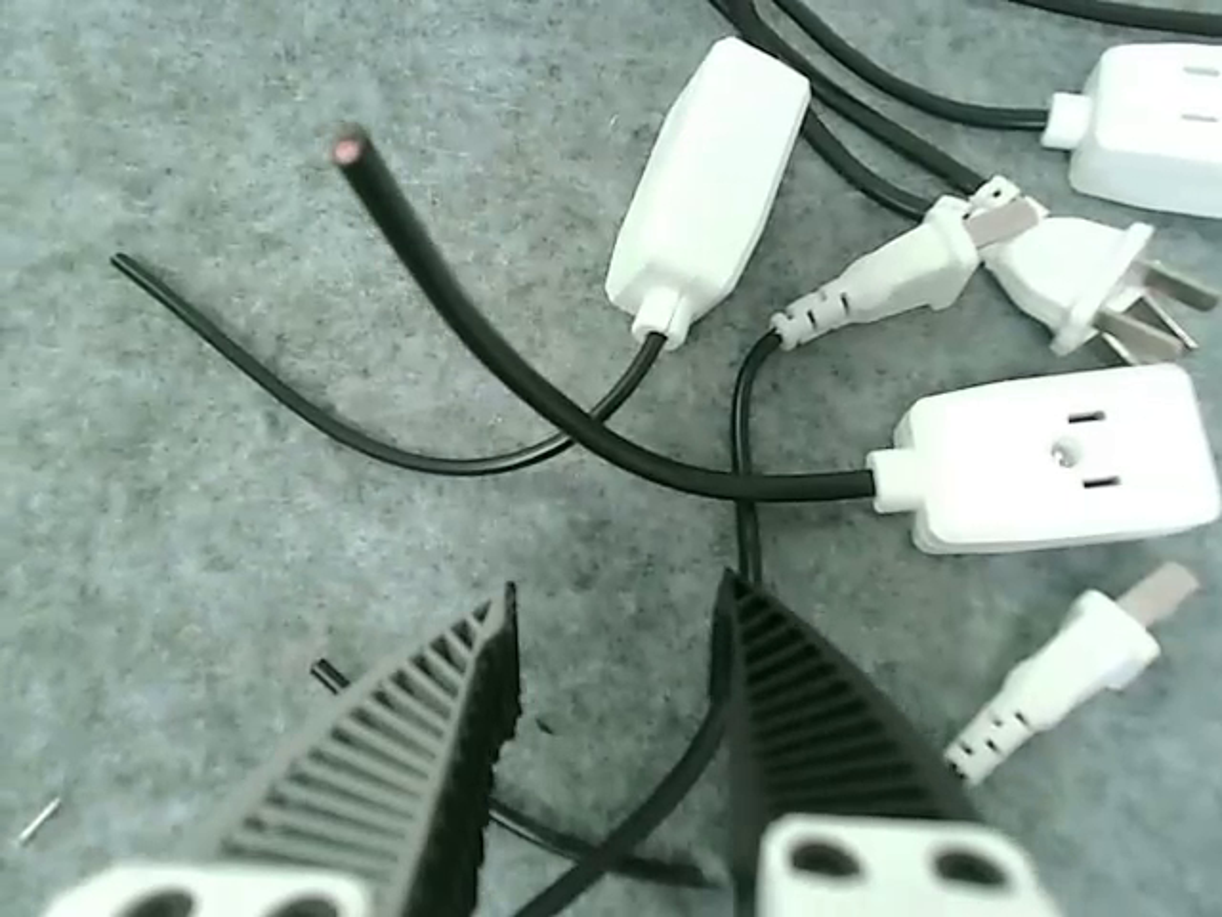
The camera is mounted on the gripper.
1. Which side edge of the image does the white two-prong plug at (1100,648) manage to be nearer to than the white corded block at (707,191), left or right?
Right.
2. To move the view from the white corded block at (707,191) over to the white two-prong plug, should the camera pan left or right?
Right.
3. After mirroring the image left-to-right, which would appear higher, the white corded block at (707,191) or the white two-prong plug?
The white corded block.
